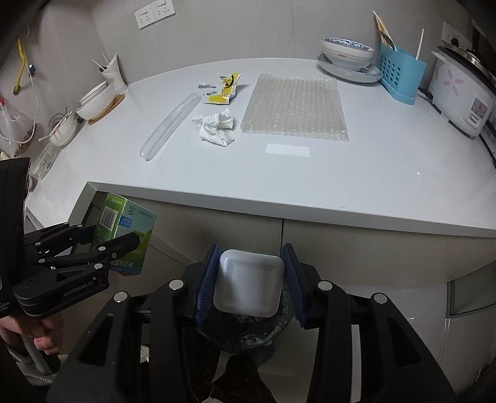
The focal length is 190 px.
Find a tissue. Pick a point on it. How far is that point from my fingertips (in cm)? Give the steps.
Where the fingertips would meet: pixel (254, 255), depth ~ 12.9 cm
Tissue: pixel (210, 126), depth ~ 26.5 cm
Forward = object depth - fingertip depth = 26.5 - 12.9 = 13.6 cm
Right of the fingertips ~ -6.3 cm
Down from the fingertips ~ -15.0 cm
Total distance = sqrt(forward**2 + right**2 + down**2) = sqrt(13.6**2 + (-6.3)**2 + (-15.0)**2) = 21.2 cm
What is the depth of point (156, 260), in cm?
61.3
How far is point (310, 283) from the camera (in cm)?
8.0
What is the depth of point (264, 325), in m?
0.444
